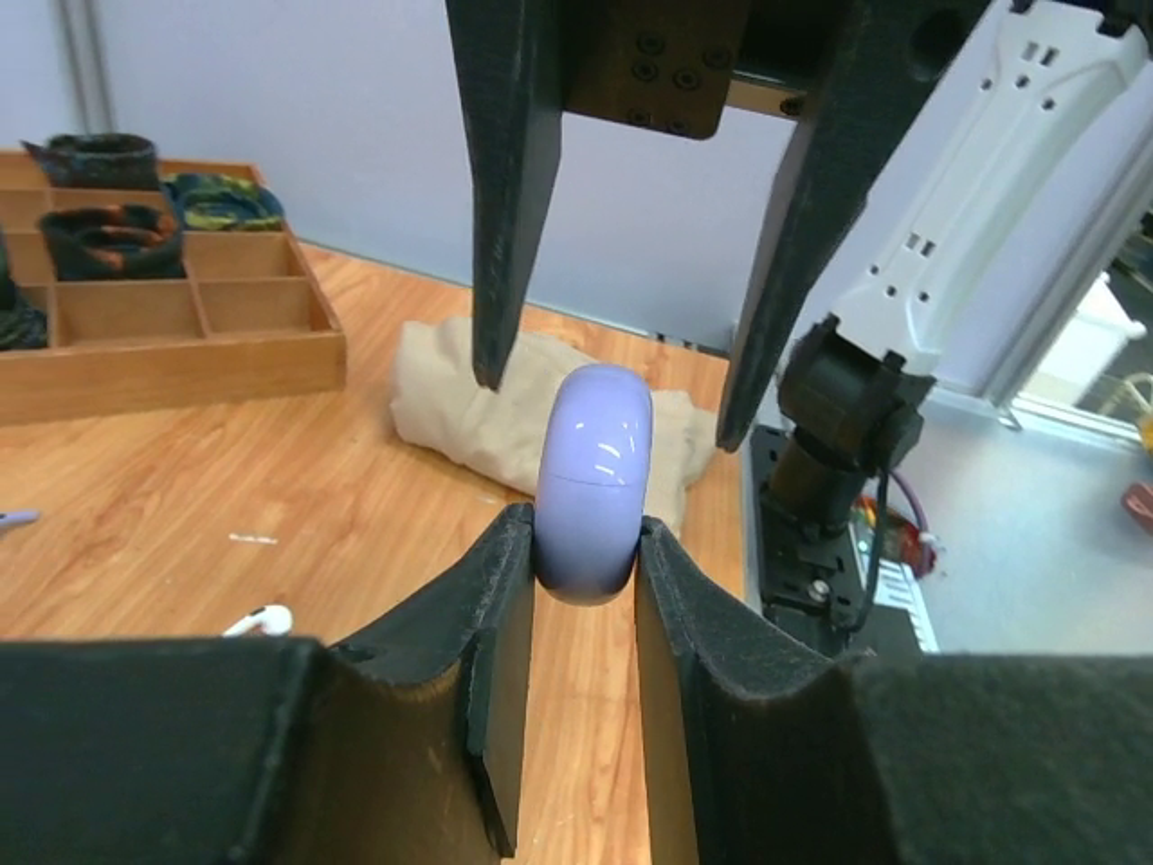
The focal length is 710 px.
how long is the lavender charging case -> 4.6cm
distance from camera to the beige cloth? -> 47.2cm
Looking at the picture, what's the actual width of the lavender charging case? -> 1.9cm
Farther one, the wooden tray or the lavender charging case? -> the wooden tray
